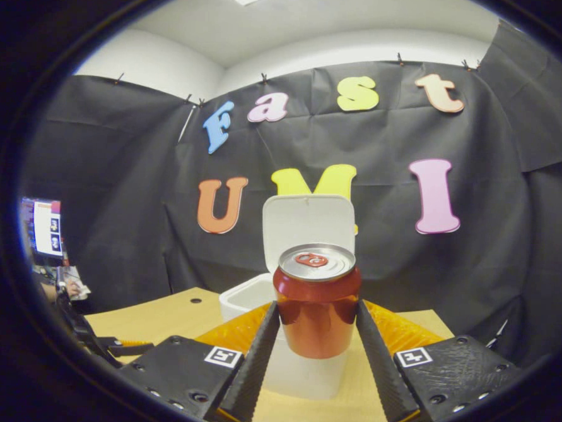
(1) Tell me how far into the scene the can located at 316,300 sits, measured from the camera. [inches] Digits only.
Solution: 4.0
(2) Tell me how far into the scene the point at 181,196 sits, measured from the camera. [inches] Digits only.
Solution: 43.5
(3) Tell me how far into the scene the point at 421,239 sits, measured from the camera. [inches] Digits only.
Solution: 21.8
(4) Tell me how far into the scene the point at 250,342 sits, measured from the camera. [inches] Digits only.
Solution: 3.3
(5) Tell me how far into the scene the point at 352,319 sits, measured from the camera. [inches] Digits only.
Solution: 4.6
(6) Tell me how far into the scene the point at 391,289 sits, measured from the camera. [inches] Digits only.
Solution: 23.8
